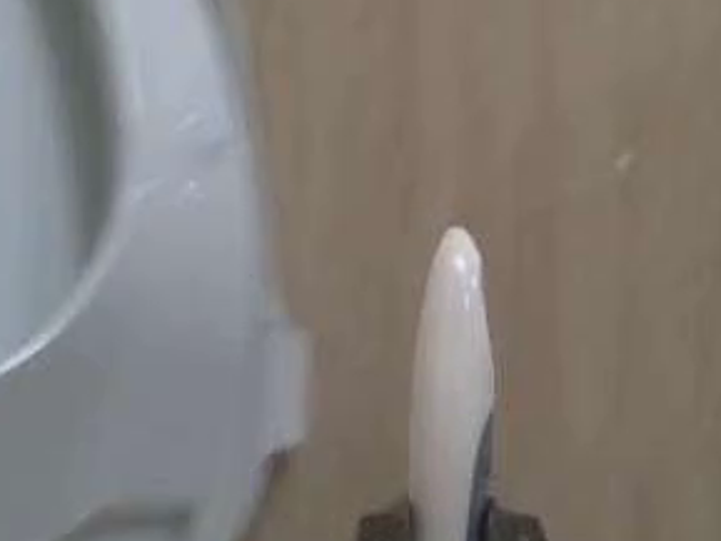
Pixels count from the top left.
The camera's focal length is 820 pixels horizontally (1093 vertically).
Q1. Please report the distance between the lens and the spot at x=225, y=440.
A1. Its depth is about 43.5 cm.

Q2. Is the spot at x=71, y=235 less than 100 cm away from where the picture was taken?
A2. yep

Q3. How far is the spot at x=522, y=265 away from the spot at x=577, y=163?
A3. Close to 8.2 cm.

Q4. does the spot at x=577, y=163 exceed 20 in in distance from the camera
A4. yep

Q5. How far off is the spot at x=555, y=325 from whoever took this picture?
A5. Depth: 67.8 cm.

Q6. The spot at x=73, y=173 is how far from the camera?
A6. It's about 42.0 cm away.

